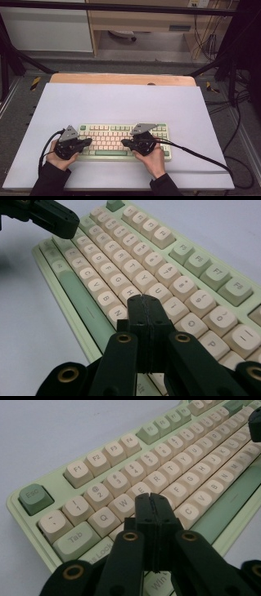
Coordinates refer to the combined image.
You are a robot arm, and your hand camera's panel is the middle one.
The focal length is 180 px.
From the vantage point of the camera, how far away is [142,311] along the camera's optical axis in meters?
0.088

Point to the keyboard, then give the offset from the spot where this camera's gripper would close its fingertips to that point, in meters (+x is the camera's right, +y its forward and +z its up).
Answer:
(149,261), offset (0.012, 0.056, 0.043)

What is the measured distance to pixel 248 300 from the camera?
5.48 inches

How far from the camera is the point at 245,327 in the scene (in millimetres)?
122

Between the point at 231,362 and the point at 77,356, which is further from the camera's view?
the point at 77,356

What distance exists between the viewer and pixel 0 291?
0.214 m

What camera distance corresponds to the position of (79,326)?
14.7 cm

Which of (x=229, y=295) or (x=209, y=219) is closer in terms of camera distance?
(x=229, y=295)

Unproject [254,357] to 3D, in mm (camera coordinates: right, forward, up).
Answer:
(80, 115, -38)

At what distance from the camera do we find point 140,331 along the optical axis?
7.5 cm

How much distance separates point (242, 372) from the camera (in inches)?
2.09

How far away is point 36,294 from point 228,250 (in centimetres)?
22.5

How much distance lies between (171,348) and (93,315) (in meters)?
0.096

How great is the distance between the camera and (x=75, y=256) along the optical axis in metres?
0.192

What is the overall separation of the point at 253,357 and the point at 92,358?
4.32 inches

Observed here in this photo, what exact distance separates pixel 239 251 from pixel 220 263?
2.17 inches

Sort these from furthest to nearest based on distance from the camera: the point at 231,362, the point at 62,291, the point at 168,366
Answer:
the point at 62,291, the point at 231,362, the point at 168,366

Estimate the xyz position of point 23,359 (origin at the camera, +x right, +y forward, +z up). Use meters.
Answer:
(-0.101, 0.163, -0.058)
